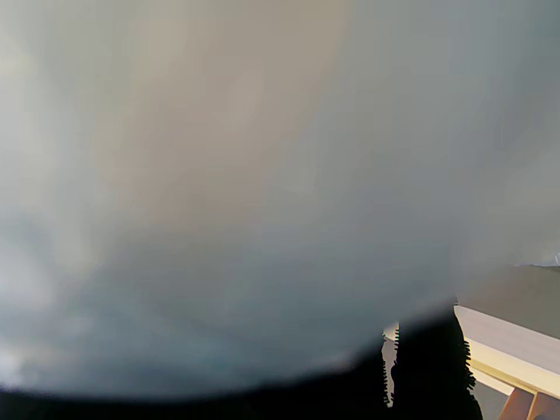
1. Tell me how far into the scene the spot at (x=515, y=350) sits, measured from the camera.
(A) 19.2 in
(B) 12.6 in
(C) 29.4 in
(B)
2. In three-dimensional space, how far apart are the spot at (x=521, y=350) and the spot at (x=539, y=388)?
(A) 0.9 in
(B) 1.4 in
(B)
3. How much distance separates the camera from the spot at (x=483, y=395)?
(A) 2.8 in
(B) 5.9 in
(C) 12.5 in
(C)
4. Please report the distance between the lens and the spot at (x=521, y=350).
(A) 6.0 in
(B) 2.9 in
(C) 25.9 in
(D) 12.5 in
(D)
